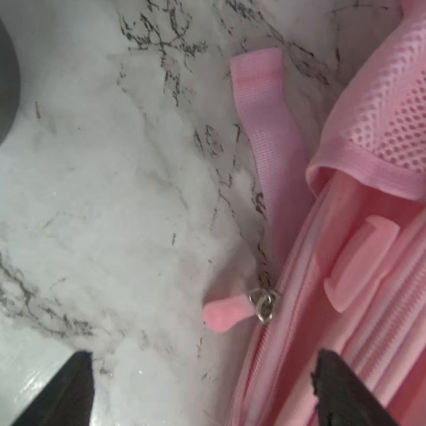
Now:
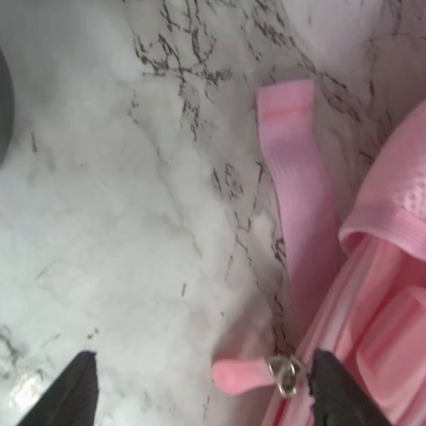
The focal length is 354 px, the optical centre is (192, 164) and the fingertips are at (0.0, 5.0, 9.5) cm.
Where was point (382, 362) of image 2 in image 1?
[341, 278]
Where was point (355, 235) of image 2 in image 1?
[318, 176]
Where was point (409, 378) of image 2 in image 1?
[360, 284]
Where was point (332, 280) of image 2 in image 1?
[303, 221]
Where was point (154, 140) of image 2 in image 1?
[141, 105]
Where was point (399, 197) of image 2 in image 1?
[347, 132]
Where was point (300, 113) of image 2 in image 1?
[270, 77]
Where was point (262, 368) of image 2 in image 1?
[244, 302]
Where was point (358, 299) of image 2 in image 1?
[323, 230]
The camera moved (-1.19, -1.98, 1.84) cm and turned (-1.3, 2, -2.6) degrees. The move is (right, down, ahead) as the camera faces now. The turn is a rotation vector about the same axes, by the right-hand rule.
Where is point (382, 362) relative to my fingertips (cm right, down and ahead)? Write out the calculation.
In image 1: (341, 278)
Lens distortion: small
Corrected for the turn = (341, 278) rotated by (1.3, -2, 2.6) degrees = (321, 274)
Shift in y = 274 - 362 = -88 px
Pixels from centre = 274 - 164 = 110 px
Depth = (focal length * move down - pixels from centre * move ahead) / shift = (354 * (-1.98) - 110 * 1.84) / (-88) = (-700.92 - 202.4) / (-88) = -903.32 / (-88) = 10.3 cm
Right of the camera ≈ 5.5 cm
Down from the camera ≈ 5.4 cm
Offset = (right, down, depth) - fingertips = (5.5, 5.4, 10.3) - (0.0, 5.0, 9.5) = (5.5, 0.4, 0.8) cm
Between the fingers? no
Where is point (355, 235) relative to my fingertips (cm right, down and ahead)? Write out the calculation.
In image 1: (318, 176)
Lens distortion: small
Corrected for the turn = (318, 176) rotated by (1.3, -2, 2.6) degrees = (304, 173)
Shift in y = 173 - 235 = -62 px
Pixels from centre = 173 - 164 = 9 px
Depth = (focal length * move down - pixels from centre * move ahead) / shift = (354 * (-1.98) - 9 * 1.84) / (-62) = (-700.92 - 16.56) / (-62) = -717.48 / (-62) = 11.6 cm
Right of the camera = (x - centre x) * depth / focal length = (355 - 192) * 11.6 / 354 = 5.3 cm
Down from the camera = (y - centre y) * depth / focal length = (235 - 164) * 11.6 / 354 = 2.3 cm
Offset = (right, down, depth) - fingertips = (5.3, 2.3, 11.6) - (0.0, 5.0, 9.5) = (5.3, -2.7, 2.1) cm
Between the fingers? no
